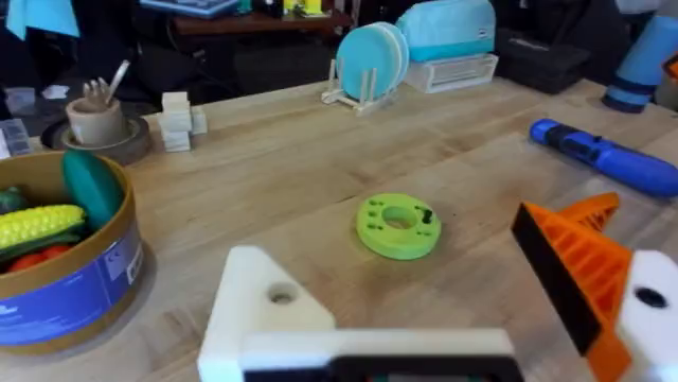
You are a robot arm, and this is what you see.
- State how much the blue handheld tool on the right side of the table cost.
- I can't tell from the photo how much the blue handheld tool cost.
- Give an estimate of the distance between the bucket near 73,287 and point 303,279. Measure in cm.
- 18.1 cm
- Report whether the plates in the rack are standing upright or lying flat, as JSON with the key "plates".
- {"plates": "upright"}
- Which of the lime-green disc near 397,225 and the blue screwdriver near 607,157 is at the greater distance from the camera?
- the blue screwdriver
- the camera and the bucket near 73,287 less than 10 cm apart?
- no
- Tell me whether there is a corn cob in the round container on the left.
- Yes, there is a yellow corn cob in the round container on the left.
